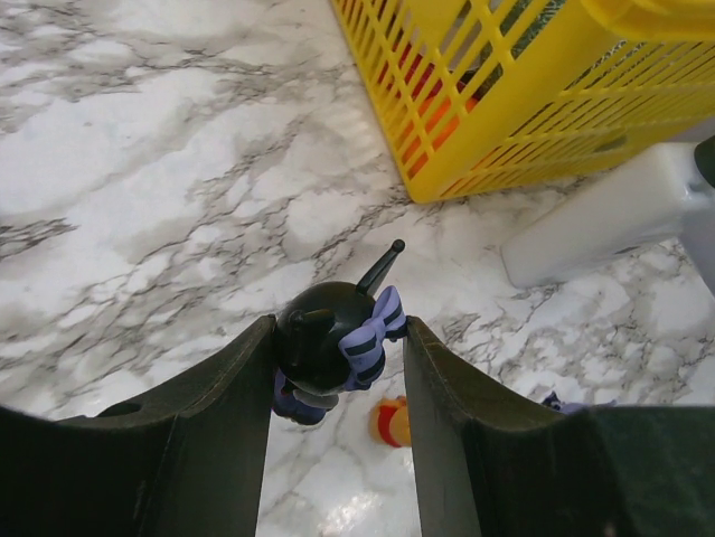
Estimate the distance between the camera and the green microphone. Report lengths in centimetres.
Not in this picture
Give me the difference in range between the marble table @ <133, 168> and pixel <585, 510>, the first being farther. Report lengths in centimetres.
Around 28.2 centimeters
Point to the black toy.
<319, 326>
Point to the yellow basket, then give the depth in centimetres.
<524, 123>, 26.8 centimeters
